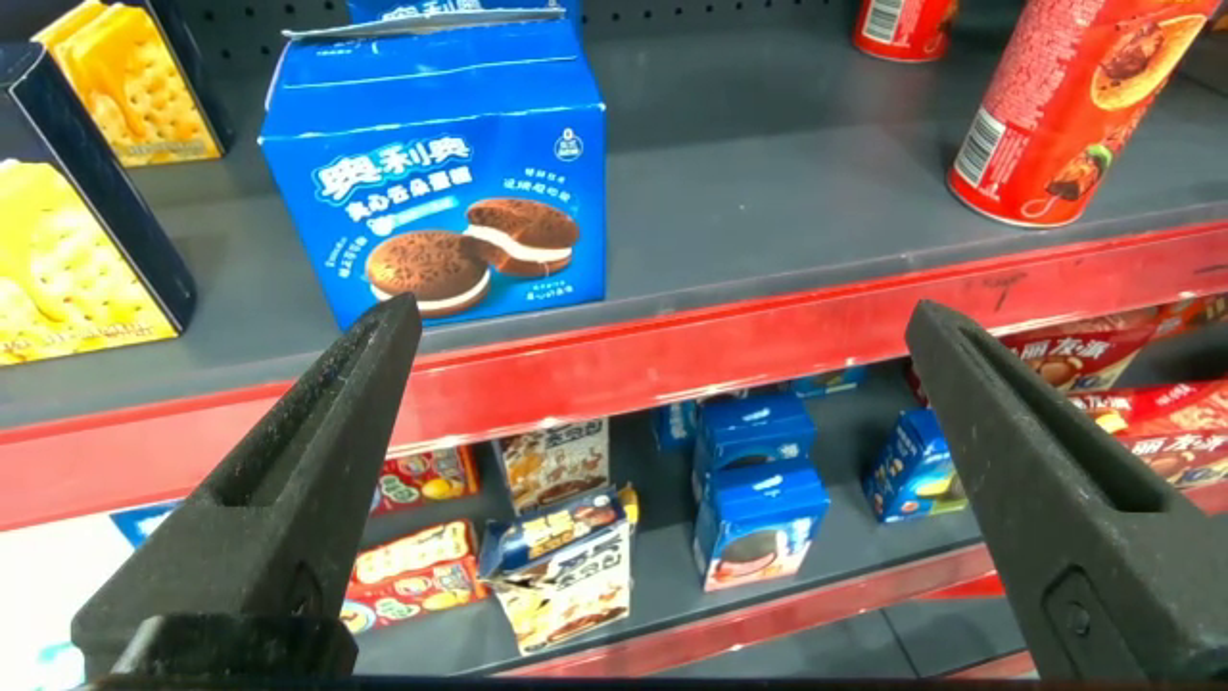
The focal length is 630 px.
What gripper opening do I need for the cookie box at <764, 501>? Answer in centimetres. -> 12.0 centimetres
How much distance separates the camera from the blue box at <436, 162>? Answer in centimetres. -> 21.1 centimetres
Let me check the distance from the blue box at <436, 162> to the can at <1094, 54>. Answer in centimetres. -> 27.1 centimetres
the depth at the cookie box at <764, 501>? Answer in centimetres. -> 52.2 centimetres
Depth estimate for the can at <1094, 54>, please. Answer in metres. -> 0.258 metres
